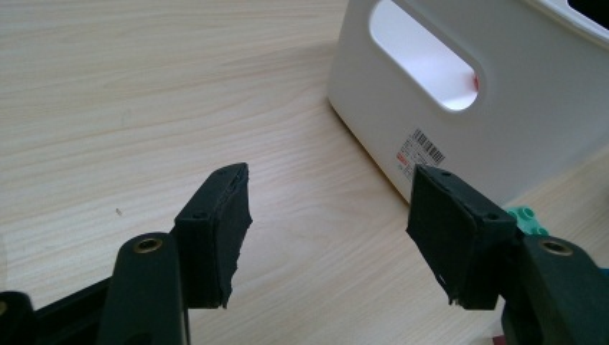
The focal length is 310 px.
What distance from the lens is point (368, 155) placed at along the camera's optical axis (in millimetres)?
257

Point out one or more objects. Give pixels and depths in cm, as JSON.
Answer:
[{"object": "white bin", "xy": [504, 130], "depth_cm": 14.8}]

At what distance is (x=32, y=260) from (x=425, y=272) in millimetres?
231

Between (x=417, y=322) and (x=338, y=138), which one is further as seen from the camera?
(x=338, y=138)

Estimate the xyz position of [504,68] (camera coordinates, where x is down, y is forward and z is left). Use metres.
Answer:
(-0.046, 0.136, -0.088)

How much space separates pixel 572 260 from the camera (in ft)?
0.200

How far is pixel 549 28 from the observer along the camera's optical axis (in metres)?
0.118

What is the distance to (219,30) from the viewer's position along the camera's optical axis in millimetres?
319

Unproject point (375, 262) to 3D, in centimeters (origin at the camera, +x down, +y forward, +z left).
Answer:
(5.9, 20.3, -4.6)

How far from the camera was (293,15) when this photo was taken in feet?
1.198

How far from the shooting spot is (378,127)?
222 mm

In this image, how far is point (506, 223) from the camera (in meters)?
0.069

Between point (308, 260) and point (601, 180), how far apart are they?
11.93 inches

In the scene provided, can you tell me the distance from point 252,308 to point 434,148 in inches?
5.49

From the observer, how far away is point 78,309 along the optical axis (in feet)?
0.198

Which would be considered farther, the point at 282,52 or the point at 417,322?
the point at 282,52

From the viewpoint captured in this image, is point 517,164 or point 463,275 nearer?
point 463,275

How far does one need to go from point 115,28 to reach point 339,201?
0.871 feet
